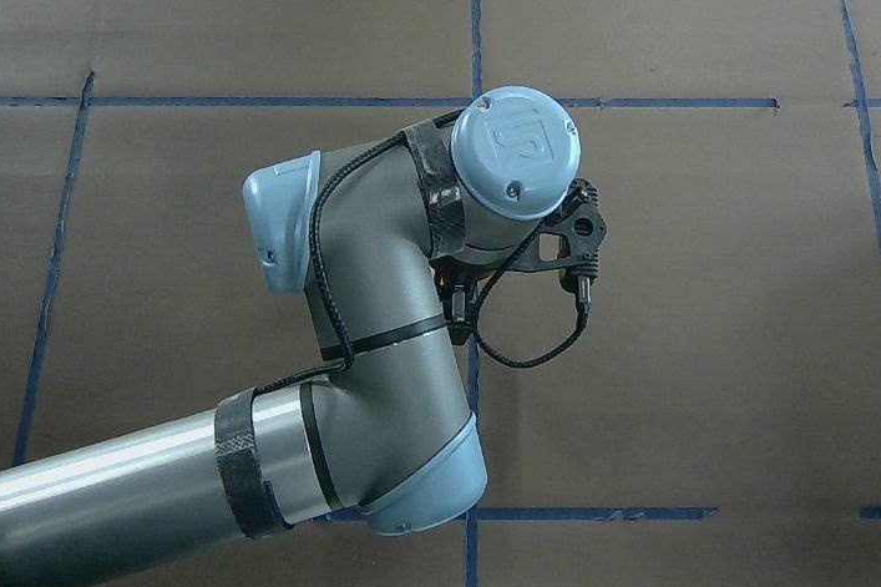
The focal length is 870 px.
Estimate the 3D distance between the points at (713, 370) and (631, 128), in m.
0.255
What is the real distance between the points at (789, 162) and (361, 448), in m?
0.576
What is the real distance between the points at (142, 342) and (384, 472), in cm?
42.2
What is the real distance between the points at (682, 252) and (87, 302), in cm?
56.8
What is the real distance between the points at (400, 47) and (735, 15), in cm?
36.1
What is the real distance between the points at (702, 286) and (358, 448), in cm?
44.8
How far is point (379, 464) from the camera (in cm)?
47.9
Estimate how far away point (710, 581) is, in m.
0.738
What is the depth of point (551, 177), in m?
0.494
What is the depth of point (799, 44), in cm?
93.0
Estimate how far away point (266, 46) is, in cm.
92.5
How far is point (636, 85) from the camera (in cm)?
90.3
